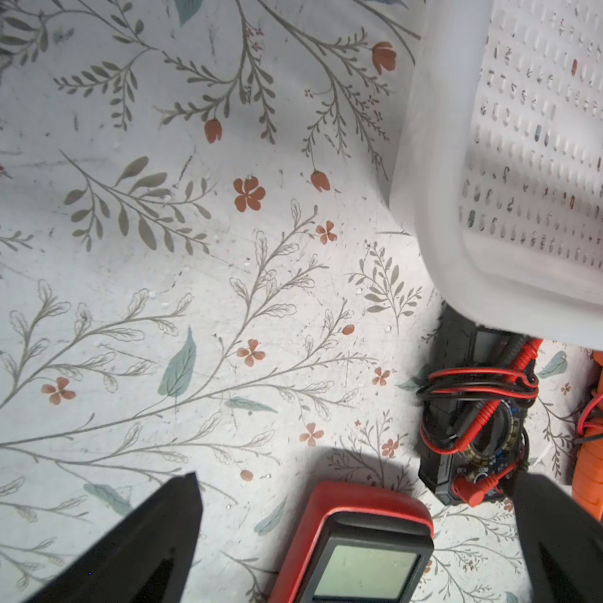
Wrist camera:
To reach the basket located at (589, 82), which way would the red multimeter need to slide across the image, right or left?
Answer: Right
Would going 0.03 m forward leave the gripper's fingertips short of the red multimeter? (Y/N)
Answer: Y
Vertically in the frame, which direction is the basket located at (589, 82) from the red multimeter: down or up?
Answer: Up
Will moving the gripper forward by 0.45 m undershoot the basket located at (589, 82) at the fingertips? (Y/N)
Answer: N
